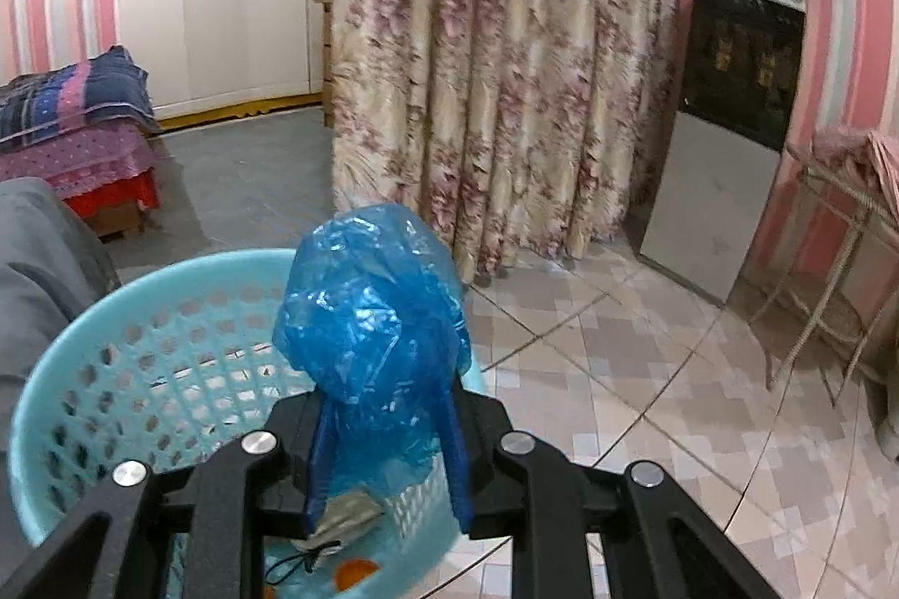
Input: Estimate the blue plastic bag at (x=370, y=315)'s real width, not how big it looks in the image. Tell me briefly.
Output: 4.0 cm
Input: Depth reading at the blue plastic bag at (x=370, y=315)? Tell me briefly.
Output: 9.3 cm.
